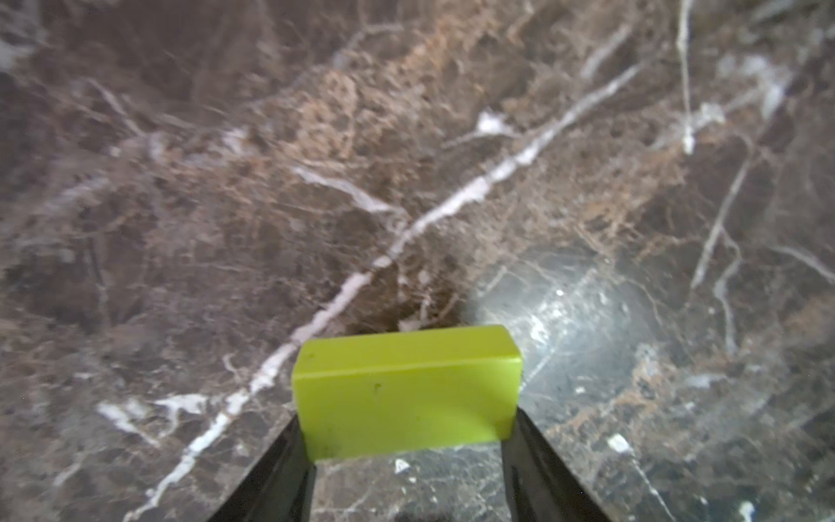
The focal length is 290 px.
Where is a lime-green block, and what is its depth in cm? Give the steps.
Location: (415, 390)
Endpoints: (295, 402), (520, 378)
Size in the image = sqrt((520 - 295)^2 + (402 - 378)^2) = 226 px
Actual size ≈ 6.2 cm
Depth = focal length * actual size / size in the image = 290 * 6.2 / 226 = 8.0 cm
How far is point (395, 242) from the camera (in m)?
0.10
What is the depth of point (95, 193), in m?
0.10
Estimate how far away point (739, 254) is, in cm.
10.7
